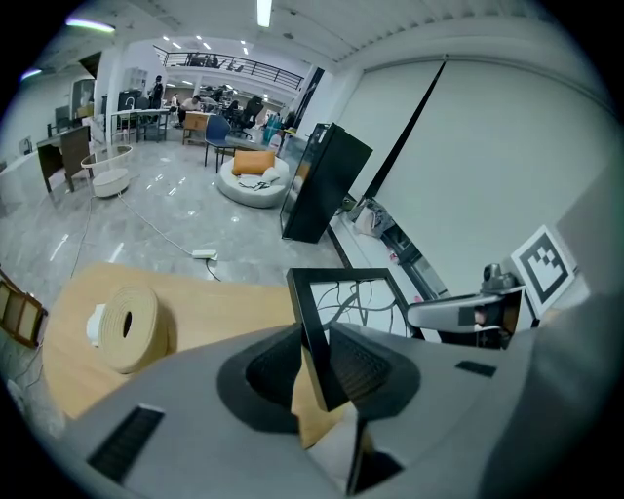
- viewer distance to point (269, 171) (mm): 1645
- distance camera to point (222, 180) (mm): 1460
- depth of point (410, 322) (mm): 137
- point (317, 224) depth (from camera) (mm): 1385
